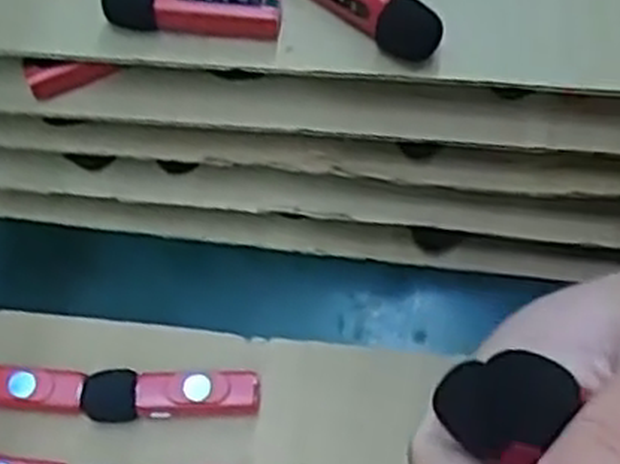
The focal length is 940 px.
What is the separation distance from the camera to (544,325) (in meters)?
0.24

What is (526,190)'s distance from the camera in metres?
0.37

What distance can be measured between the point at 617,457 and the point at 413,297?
0.629ft

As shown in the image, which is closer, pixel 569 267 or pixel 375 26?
pixel 375 26

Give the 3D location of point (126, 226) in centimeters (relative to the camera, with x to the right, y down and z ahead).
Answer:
(-7.9, -0.3, 40.2)

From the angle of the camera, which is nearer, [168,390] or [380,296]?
[168,390]

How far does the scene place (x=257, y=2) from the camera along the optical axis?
0.34m

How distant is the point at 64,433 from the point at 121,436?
21mm

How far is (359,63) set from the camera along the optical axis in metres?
0.34

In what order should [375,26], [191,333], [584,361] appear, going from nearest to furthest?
1. [584,361]
2. [375,26]
3. [191,333]

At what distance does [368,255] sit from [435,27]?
10.4cm

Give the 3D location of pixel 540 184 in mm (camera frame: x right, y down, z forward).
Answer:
(89, -18, 363)

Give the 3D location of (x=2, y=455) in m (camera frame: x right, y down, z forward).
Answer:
(-0.114, 0.083, 0.347)

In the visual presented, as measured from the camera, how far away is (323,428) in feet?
1.16

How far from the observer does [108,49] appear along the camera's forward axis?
1.129 ft

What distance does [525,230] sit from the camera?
0.38 meters

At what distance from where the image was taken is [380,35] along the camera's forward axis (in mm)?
341

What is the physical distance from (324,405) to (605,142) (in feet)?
0.47

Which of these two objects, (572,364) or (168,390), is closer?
(572,364)

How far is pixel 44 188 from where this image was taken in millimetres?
393

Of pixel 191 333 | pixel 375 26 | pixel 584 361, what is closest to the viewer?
pixel 584 361

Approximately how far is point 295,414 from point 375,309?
5.6 centimetres

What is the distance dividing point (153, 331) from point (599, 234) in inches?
7.17
